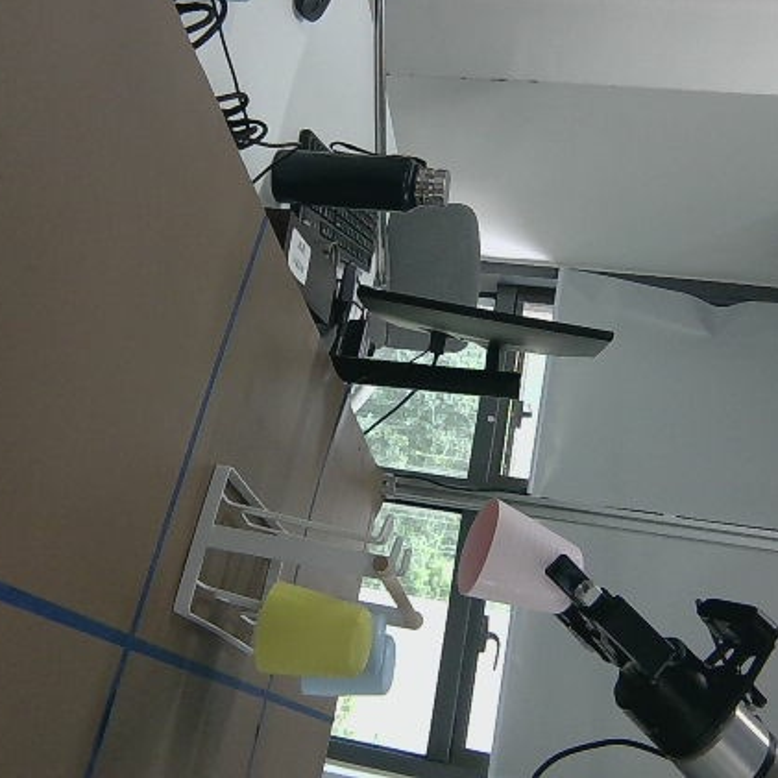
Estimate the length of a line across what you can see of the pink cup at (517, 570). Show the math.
Physical size ≈ 6.9 cm
Opposite edges: (506, 602), (536, 521)
Apparent size = √((536 − 506)² + (602 − 521)²) = 86 px
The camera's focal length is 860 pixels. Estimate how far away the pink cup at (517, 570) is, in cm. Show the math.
Depth = focal length × physical size / apparent size = 860 × 6.9 / 86 = 69.0 cm
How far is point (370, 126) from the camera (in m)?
1.58
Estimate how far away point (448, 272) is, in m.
2.29
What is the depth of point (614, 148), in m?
2.51
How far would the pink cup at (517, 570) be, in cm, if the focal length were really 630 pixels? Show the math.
Depth = focal length × physical size / apparent size = 630 × 6.9 / 86 = 50.5 cm
